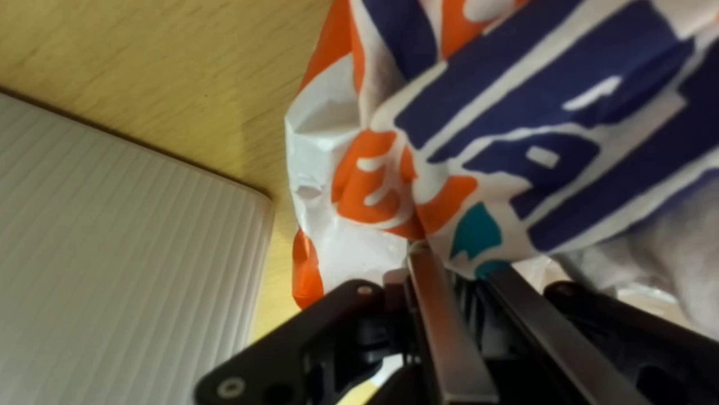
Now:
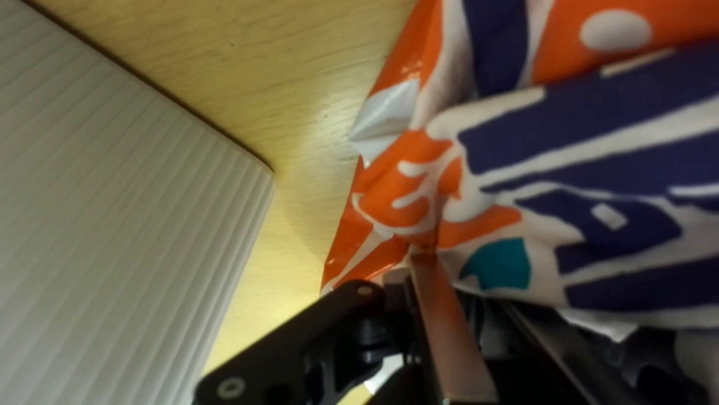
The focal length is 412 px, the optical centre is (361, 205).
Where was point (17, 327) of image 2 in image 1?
[76, 367]
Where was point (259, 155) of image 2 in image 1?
[253, 185]
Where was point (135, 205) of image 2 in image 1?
[154, 250]
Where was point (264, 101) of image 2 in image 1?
[245, 137]
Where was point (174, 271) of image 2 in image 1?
[198, 298]
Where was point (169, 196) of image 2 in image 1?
[181, 237]
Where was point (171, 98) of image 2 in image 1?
[166, 154]
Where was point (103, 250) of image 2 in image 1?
[134, 292]
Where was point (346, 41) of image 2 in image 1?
[299, 69]
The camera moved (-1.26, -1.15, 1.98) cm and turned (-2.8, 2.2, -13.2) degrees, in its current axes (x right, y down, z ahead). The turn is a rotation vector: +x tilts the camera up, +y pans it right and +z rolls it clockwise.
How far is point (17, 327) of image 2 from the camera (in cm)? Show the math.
Same point in image 1: (76, 367)
Lens distortion: small
Corrected for the turn = (76, 367) rotated by (2.8, -2.2, 13.2) degrees = (28, 277)
Disparity in y = 277 - 327 = -50 px
Pixels from centre = 277 - 205 = 72 px
Depth = (focal length × move down - pixels from centre × move ahead) / disparity = (412 × (-1.15) - 72 × 1.98) / (-50) = (-473.8 - 142.56) / (-50) = -616.36 / (-50) = 12.3 cm
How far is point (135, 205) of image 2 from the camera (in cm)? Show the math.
Same point in image 1: (154, 250)
Lens distortion: small
Corrected for the turn = (154, 250) rotated by (2.8, -2.2, 13.2) degrees = (132, 179)
Disparity in y = 179 - 205 = -26 px
Pixels from centre = 179 - 205 = -26 px
Depth = (focal length × move down - pixels from centre × move ahead) / disparity = (412 × (-1.15) - (-26) × 1.98) / (-26) = (-473.8 - (-51.48)) / (-26) = -422.32 / (-26) = 16.2 cm
